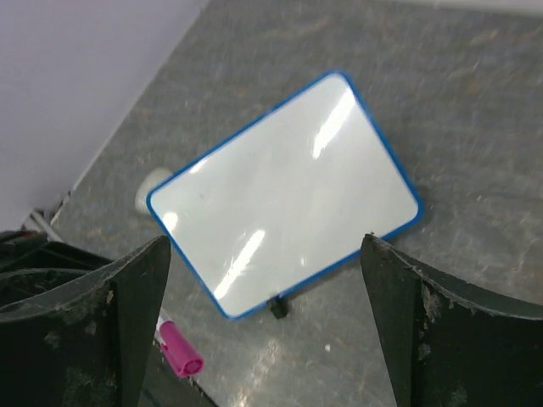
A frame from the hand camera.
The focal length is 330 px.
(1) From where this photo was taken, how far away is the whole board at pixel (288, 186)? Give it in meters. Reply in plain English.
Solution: Its depth is about 0.413m.
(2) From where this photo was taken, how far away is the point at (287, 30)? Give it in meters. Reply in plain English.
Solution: Its depth is about 0.652m.
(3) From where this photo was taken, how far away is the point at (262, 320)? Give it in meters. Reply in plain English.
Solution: Its depth is about 0.464m.
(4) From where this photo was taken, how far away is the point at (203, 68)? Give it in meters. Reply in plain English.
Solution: Its depth is about 0.712m.
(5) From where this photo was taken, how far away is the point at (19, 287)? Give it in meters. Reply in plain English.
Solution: Its depth is about 0.203m.
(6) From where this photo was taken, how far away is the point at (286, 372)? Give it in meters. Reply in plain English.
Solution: Its depth is about 0.427m.
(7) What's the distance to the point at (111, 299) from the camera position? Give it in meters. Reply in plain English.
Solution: Estimated at 0.094m.
